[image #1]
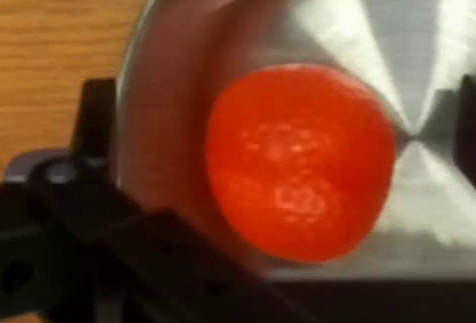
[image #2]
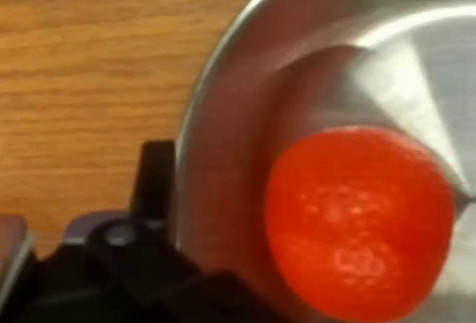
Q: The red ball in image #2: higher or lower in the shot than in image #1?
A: lower
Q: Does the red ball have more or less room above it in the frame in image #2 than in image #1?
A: more
